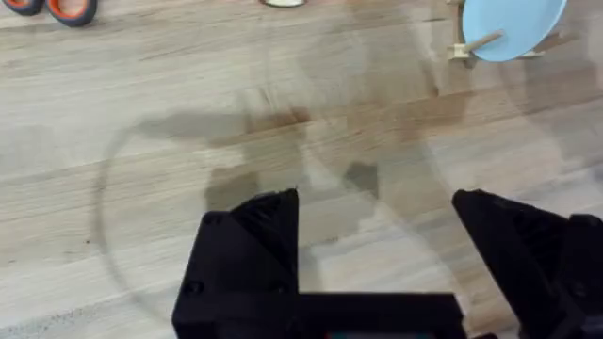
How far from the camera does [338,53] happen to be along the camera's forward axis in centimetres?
38.8

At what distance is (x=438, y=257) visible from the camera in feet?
1.41

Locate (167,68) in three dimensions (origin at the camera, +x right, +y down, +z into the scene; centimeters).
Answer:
(-13.4, -10.7, 35.0)

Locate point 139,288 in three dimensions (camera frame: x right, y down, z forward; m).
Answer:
(-0.164, 0.120, 0.355)

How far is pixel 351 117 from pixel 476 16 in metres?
0.18

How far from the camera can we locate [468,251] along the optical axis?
1.440ft

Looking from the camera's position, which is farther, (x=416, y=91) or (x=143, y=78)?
(x=416, y=91)

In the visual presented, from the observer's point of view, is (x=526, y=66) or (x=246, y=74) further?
(x=526, y=66)

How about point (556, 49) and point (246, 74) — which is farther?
point (556, 49)

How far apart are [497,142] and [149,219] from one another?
0.42 m

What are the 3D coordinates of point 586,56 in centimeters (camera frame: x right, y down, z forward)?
(38.7, -15.7, 46.1)

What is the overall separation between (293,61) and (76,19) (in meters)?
0.21

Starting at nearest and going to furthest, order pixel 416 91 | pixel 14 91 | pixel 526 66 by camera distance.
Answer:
1. pixel 14 91
2. pixel 416 91
3. pixel 526 66

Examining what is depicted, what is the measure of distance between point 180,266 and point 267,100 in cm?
20.1

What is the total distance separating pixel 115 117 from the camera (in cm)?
34.2

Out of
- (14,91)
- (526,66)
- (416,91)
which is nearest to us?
(14,91)

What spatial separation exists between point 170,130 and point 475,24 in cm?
36.0

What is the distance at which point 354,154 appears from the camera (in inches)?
15.69

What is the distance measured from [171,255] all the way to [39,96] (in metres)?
0.20

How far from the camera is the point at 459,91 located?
16.66 inches

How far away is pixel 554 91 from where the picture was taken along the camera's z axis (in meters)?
0.45

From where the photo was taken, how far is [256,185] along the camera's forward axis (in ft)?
1.23

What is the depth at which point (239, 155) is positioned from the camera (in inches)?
14.57
